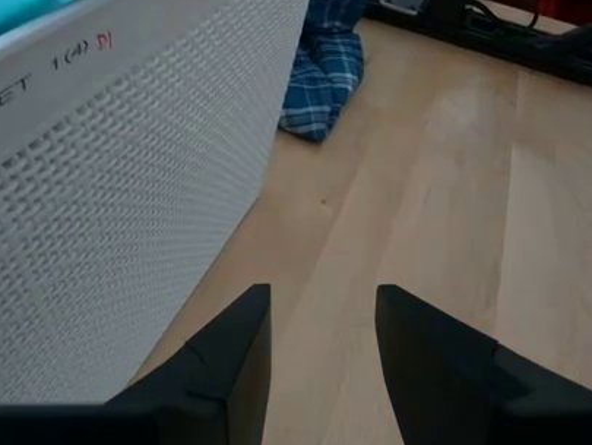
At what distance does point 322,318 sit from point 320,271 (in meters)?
0.038

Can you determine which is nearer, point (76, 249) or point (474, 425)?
point (474, 425)

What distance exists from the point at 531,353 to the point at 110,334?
26.7cm

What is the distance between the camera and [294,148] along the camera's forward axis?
0.426m

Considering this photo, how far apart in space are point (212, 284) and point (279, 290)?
46mm

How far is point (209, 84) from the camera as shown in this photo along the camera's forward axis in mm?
206

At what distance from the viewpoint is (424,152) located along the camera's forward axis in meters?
0.451

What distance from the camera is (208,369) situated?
66 millimetres

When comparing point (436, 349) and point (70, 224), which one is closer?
point (436, 349)

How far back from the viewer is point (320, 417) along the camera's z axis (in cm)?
26.8

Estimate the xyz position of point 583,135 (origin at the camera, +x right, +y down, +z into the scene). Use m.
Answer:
(0.310, -0.094, 0.516)

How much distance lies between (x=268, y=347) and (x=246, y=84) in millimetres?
186

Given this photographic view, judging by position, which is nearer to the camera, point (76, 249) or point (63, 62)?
point (63, 62)

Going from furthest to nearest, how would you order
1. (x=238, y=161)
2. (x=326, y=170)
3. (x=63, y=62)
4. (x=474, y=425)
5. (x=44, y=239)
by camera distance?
(x=326, y=170), (x=238, y=161), (x=44, y=239), (x=63, y=62), (x=474, y=425)

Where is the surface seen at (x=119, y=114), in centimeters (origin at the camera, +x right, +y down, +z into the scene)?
(-5.6, -3.4, 14.8)

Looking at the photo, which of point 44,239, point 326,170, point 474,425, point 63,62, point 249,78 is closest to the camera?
point 474,425

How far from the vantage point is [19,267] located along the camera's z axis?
0.432 ft

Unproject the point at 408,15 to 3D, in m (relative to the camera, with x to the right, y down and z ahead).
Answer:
(0.145, -0.267, 0.616)

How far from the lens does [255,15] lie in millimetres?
221

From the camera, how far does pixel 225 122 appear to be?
0.245 metres

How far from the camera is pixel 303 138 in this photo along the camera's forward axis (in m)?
0.438

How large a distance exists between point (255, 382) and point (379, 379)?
0.229 m

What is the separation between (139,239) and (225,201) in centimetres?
10.5
